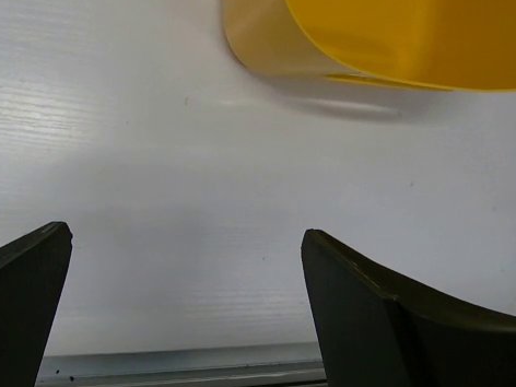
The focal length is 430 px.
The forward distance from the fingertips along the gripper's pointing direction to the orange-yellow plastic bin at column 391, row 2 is 25.4 cm.
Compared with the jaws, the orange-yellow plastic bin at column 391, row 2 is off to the right.
